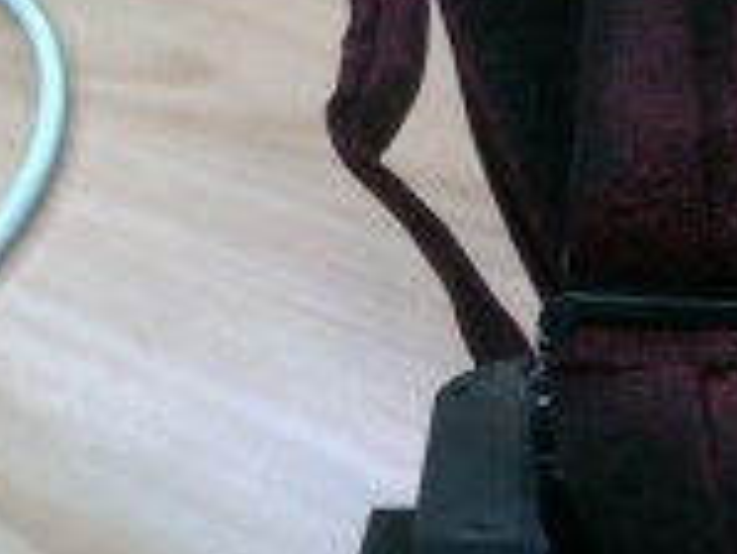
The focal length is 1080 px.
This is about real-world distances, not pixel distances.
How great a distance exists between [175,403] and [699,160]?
16.0cm

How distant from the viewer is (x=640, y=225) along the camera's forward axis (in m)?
0.081

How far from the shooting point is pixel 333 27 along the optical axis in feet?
0.883

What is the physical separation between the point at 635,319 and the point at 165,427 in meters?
0.152

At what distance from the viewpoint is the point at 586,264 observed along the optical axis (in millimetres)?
83

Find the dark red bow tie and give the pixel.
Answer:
[734, 106]

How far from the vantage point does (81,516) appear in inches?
8.31

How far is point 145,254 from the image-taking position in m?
0.242

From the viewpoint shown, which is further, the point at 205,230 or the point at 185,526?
the point at 205,230

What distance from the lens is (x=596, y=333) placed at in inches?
3.21

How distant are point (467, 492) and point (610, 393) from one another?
0.53 inches

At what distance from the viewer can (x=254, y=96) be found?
26.1cm

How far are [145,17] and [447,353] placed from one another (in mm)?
120

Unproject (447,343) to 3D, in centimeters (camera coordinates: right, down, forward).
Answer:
(1.7, 1.4, 21.8)

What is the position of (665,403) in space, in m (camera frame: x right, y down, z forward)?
(0.022, 0.009, 0.075)

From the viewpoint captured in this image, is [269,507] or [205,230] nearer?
[269,507]

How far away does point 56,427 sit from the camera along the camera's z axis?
0.223 metres
